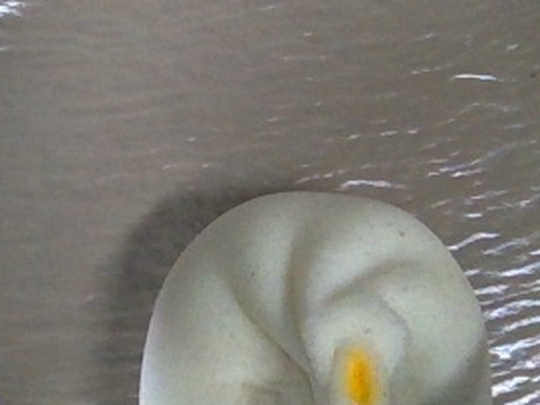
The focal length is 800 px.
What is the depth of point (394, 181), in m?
0.127
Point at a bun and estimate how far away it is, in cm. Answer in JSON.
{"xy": [316, 402], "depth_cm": 9.7}
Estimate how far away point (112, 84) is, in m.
0.122
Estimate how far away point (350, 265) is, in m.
0.103
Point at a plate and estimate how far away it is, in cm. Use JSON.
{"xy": [189, 34], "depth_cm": 12.6}
